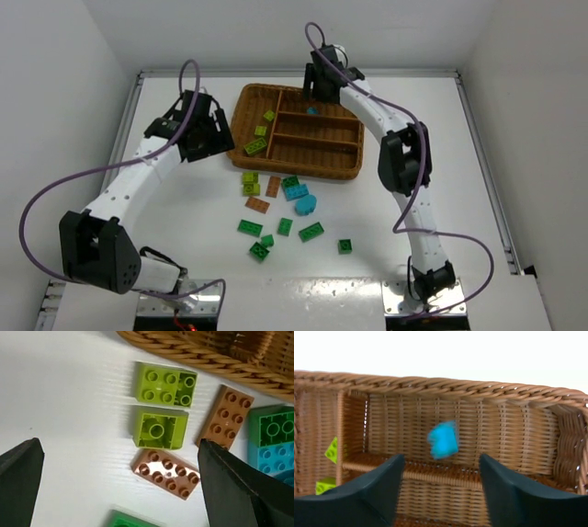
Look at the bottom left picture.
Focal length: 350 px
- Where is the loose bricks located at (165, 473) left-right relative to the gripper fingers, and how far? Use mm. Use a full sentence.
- Seen from the wrist camera, the loose bricks located at (165, 473) is offset from the fingertips by 36 mm to the right.
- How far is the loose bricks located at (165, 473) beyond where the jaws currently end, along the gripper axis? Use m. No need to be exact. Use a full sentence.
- The gripper's remaining advance to be level with the loose bricks located at (165, 473) is 0.08 m.
